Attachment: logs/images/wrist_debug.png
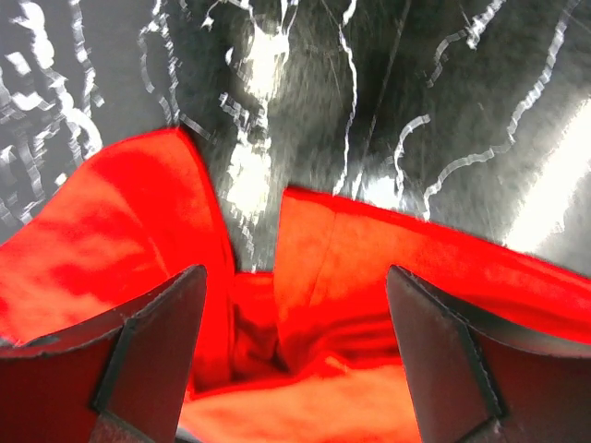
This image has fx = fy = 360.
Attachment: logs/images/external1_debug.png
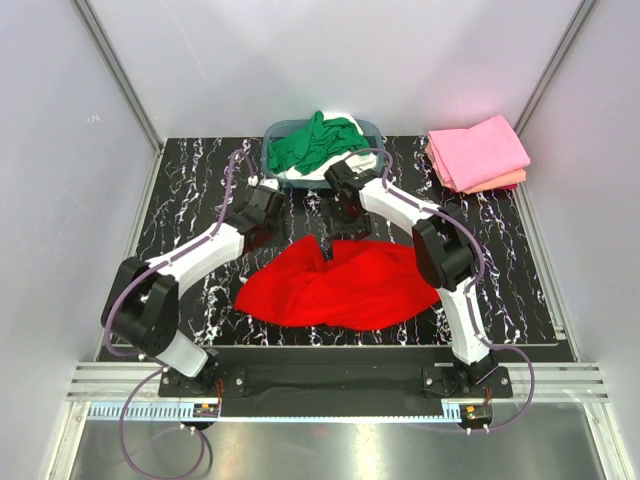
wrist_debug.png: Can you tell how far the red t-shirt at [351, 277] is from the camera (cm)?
20.6 cm, roughly.
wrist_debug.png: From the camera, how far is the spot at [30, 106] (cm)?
I'd say 20.5 cm.
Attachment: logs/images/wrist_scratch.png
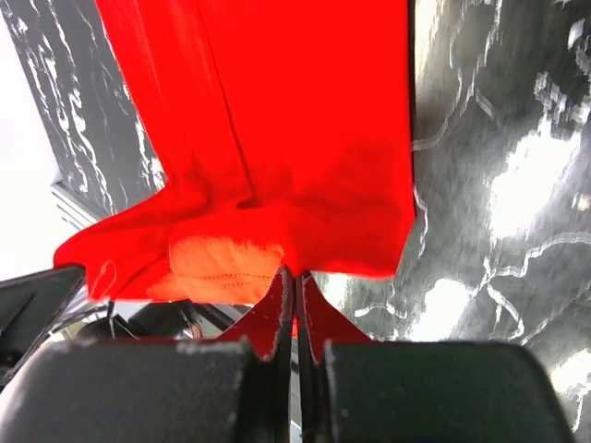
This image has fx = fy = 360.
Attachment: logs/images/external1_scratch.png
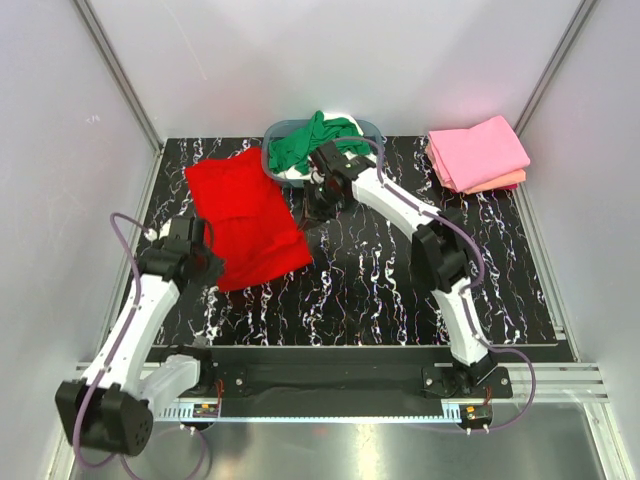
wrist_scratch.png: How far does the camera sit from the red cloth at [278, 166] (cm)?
25.9 cm.
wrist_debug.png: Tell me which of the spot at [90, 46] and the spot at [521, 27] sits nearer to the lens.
The spot at [521, 27] is nearer.
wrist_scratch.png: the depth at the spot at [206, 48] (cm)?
The depth is 24.3 cm.
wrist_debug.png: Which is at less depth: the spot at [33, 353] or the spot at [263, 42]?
Should be the spot at [33, 353].
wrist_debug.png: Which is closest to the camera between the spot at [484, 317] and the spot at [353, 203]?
The nearer one is the spot at [484, 317].
